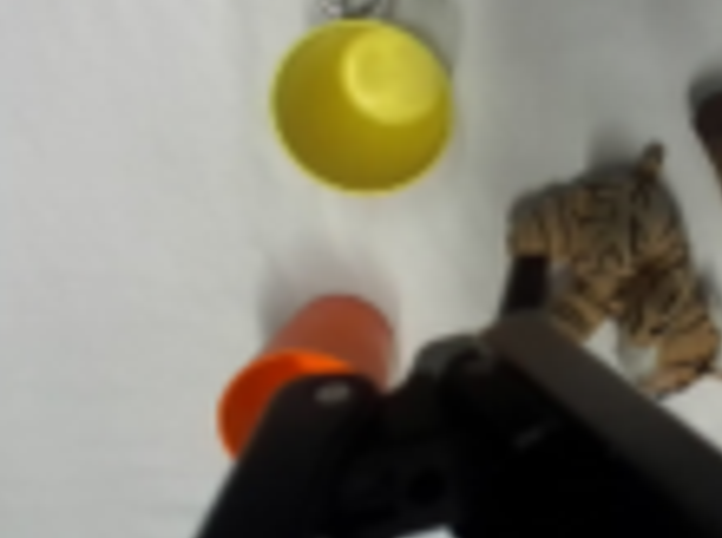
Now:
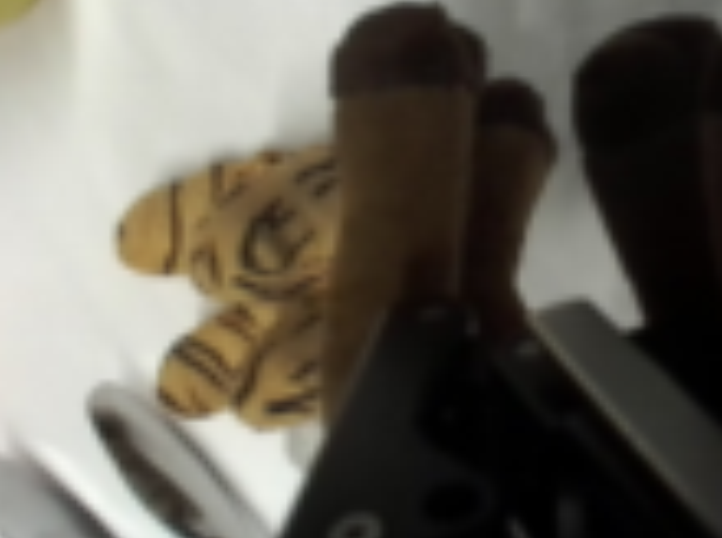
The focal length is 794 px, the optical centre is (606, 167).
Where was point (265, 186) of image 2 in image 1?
[622, 210]
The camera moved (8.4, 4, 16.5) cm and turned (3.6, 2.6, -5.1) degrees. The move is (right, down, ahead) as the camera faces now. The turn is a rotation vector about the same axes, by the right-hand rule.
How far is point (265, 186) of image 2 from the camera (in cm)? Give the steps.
Same point in image 1: (622, 210)
Lens distortion: small
With the camera's turn undone = (622, 210) rotated by (-3.6, -2.6, 5.1) degrees = (580, 260)
Shift in x = 580 − 265 = 315 px
Pixels from centre = 580 − 606 = -26 px
Depth = (focal length × move right − pixels from centre × move ahead) ÷ shift = (794 × 8.4 − (-26) × 16.5) ÷ 315 = (6669.6 − (-429)) ÷ 315 = 7098.6 ÷ 315 = 22.5 cm
